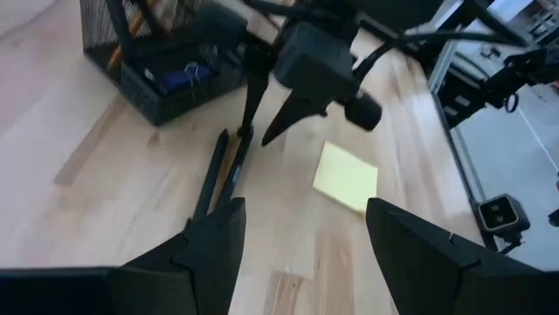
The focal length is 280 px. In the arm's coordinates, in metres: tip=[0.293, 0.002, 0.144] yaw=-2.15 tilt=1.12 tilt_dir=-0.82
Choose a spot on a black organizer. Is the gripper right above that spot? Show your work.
Black organizer: at (160, 52)
Spot straight below the gripper: (211, 302)
Gap right in the picture: about -0.098 m
Gap up in the picture: about 0.207 m
Picture right, in the arm's axes = (cos(yaw), sin(yaw)) = (cos(-2.15), sin(-2.15)) = (-0.547, -0.837)
Picture up, in the arm's axes = (-sin(yaw), cos(yaw)) = (0.837, -0.547)
Move = gap right * picture right + gap up * picture up = -0.098 * (-0.547, -0.837) + 0.207 * (0.837, -0.547) = (0.227, -0.031) m
Target = tip + move = (0.293, 0.002) + (0.227, -0.031) = (0.520, -0.029) m
Length of the move = sqrt(0.227^2 + (-0.031)^2) = 0.229 m
Lined up (within 0.02 m)? 0.229 >= 0.02, so no
